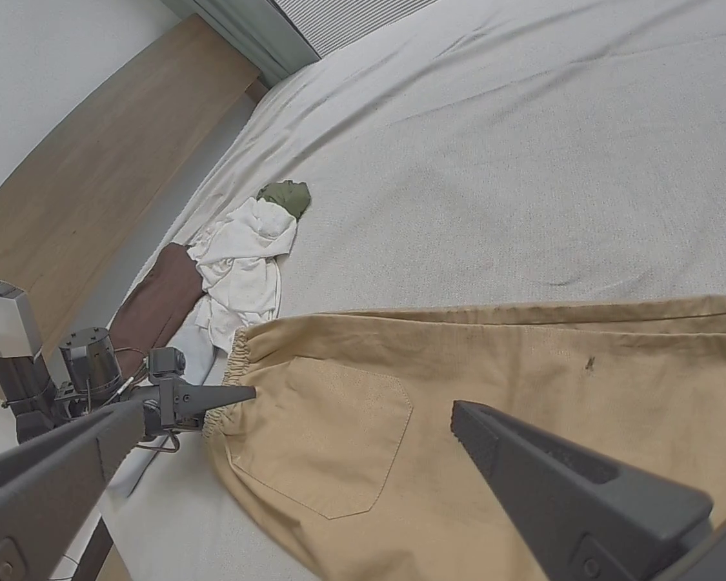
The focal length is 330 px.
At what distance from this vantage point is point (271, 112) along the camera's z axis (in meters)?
1.004

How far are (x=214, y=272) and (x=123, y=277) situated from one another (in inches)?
23.54

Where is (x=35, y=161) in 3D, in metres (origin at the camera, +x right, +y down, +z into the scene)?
(-0.912, -0.341, 0.611)

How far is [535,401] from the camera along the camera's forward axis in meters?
0.216

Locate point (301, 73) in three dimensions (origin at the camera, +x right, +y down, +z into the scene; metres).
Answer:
(-0.208, -0.816, 1.091)

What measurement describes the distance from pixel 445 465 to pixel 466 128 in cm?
38.0

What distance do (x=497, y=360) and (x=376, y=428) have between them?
4.13 inches

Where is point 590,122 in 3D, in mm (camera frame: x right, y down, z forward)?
(249, -164, 299)

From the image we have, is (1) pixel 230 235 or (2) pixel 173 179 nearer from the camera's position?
(1) pixel 230 235

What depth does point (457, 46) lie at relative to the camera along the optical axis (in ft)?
1.757

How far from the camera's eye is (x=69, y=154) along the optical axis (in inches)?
26.92

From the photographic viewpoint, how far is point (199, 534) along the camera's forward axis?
0.293 m

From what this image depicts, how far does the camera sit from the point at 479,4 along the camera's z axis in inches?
23.65

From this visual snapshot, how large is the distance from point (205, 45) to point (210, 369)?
126.8 centimetres

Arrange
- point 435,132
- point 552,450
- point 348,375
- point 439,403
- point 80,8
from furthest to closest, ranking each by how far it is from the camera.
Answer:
point 80,8
point 435,132
point 348,375
point 439,403
point 552,450

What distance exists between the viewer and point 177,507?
327 millimetres

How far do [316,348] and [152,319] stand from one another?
1.248 ft

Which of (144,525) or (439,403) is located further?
(144,525)

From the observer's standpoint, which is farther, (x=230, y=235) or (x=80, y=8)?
(x=80, y=8)

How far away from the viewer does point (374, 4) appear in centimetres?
94.0

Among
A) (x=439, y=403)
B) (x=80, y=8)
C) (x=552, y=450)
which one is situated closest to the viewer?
(x=552, y=450)

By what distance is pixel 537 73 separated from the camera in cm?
37.6

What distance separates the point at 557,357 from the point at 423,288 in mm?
141
